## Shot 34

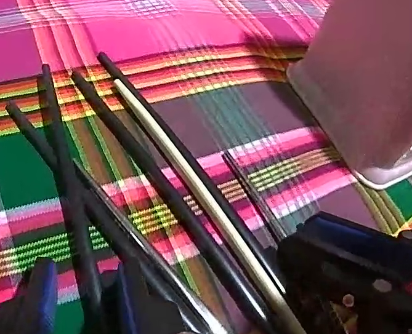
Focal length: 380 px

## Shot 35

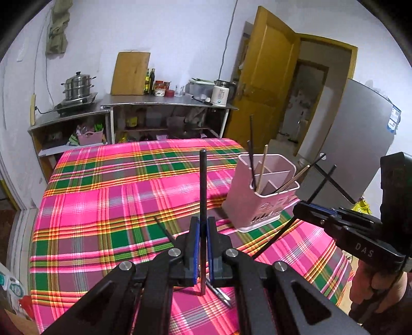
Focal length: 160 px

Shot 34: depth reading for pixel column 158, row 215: 14.9 cm
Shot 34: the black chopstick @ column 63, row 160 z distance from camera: 14.5 cm
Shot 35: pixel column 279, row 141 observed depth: 329.5 cm
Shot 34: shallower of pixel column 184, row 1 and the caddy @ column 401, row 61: the caddy @ column 401, row 61
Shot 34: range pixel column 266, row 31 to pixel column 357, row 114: 9.9 cm
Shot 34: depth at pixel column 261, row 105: 21.0 cm
